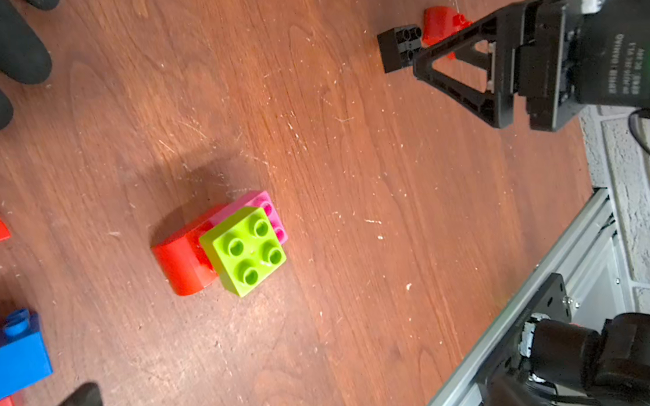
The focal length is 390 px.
The distance between the lens and the surface at <611, 21> is 22.0 cm.
From the viewpoint of this photo, the surface at <26, 374> is 16.3 cm away.
By my estimate, the surface at <154, 321> is 22.6 cm from the camera.
The estimated depth of the surface at <465, 384> from the camera is 41.5 cm.
The actual distance between the surface at <154, 321> and the surface at <490, 160> is close to 37.4 cm.
By my estimate, the surface at <505, 266> is 47.0 cm from the camera.
